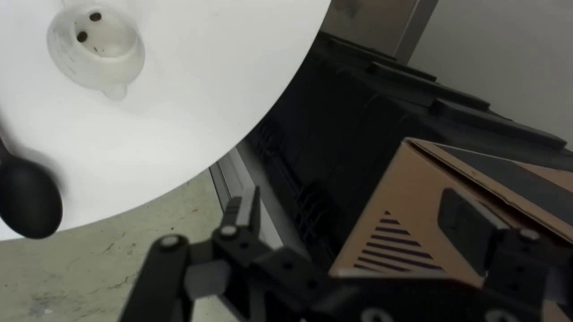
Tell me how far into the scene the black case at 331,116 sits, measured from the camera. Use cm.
66.9

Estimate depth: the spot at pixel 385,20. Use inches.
52.4

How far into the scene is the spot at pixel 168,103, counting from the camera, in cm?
45.8

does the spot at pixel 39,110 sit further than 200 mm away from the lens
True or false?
true

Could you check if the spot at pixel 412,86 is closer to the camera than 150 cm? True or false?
true

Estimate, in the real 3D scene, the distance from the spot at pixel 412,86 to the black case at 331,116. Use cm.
20.3

